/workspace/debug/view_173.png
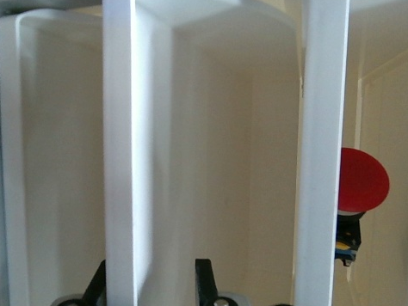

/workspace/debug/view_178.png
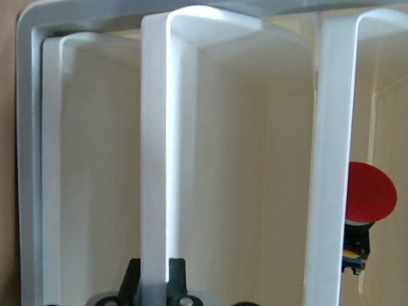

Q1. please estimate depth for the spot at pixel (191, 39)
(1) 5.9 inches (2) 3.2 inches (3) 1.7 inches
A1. (1)

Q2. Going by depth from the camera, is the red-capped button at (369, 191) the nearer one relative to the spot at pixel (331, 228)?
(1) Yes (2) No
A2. (2)

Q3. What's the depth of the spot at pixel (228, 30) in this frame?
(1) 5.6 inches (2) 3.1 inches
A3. (1)

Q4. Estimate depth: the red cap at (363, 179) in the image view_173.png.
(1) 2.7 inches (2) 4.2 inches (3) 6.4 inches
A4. (3)

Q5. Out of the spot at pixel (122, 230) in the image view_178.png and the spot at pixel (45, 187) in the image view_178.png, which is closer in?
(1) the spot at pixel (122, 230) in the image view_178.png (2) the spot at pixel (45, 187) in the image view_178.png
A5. (2)

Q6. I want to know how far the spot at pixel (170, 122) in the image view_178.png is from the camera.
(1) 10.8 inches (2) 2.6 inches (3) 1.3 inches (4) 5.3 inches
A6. (4)

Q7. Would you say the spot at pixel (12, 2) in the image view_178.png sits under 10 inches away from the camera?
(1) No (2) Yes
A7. (2)

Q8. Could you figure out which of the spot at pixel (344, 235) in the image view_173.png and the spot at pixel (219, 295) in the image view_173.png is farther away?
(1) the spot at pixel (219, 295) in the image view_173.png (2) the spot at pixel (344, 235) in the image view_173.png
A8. (2)

